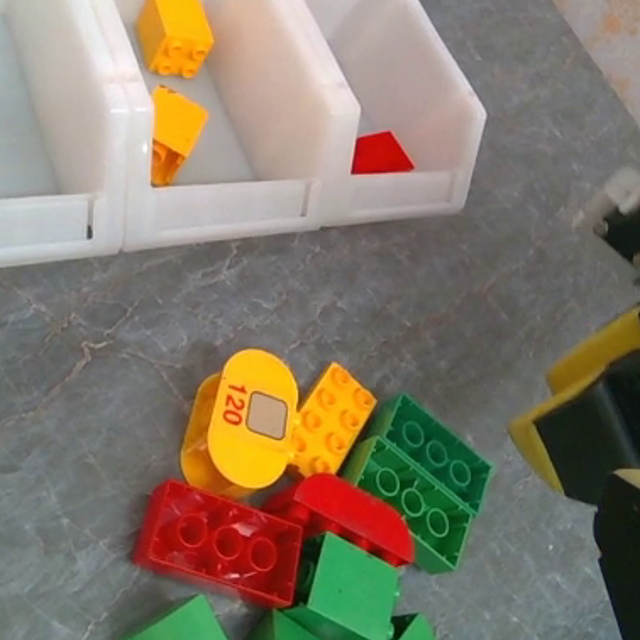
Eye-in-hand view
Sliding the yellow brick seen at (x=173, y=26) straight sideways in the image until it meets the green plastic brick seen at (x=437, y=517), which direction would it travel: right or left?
right

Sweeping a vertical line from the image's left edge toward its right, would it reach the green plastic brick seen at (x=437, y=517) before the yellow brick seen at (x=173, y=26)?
no

